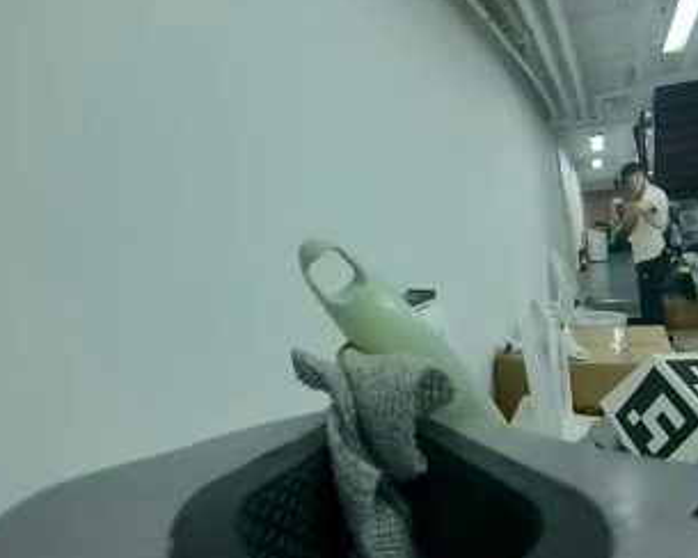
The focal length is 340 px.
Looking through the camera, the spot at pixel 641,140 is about 385 cm away.
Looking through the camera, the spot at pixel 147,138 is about 46 cm away.
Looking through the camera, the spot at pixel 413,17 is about 112 cm away.
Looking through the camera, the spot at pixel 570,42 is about 189 cm away.
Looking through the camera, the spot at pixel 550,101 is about 299 cm away.
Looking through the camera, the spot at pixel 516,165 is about 216 cm away.
